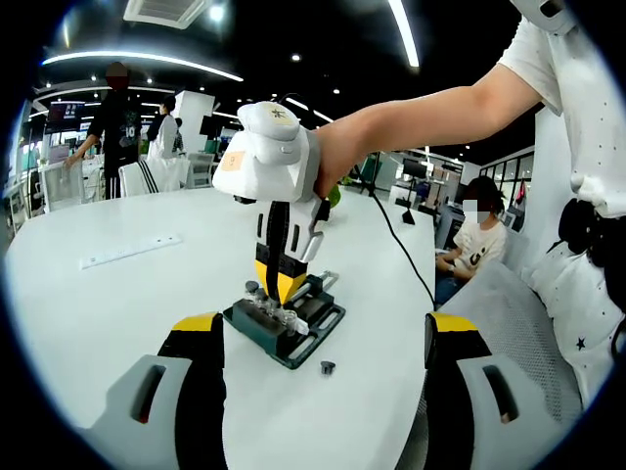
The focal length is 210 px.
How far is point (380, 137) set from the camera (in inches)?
7.03

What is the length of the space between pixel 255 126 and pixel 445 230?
3.002m

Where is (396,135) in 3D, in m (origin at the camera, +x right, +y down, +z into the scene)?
(0.078, -0.090, 0.179)

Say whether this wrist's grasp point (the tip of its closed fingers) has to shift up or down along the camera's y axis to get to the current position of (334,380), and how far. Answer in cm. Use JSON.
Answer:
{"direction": "down", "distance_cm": 12.5}

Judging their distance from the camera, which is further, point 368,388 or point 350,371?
point 350,371

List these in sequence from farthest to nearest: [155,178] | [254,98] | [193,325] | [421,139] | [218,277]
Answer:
[254,98] → [155,178] → [218,277] → [421,139] → [193,325]

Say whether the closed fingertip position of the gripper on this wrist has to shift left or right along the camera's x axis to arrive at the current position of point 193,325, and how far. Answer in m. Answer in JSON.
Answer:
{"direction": "left", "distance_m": 0.064}

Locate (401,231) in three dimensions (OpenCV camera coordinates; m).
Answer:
(0.385, 0.020, 0.891)

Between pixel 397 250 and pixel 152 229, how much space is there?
0.787m

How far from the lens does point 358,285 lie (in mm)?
417

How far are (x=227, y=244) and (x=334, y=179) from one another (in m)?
0.391

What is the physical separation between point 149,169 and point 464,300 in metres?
1.310

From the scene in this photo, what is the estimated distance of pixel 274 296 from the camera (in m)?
0.232

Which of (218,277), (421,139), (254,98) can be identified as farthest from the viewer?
(254,98)

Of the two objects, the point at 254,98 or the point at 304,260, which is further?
the point at 254,98

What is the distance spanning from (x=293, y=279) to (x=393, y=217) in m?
1.070

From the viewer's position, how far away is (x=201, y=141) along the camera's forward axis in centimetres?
438.3

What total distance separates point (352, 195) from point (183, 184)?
1303 millimetres

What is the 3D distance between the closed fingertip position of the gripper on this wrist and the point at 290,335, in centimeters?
13.6

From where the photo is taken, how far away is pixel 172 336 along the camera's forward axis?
0.064 m

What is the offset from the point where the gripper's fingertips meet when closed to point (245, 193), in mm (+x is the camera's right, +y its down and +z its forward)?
(-54, -82, 21)

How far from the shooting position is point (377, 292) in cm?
40.1

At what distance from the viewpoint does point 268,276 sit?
22.5 cm

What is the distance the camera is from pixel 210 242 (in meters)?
0.473

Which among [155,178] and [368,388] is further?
[155,178]

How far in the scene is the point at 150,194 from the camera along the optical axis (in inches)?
30.31

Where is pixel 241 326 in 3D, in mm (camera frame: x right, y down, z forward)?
(-101, 131, 236)
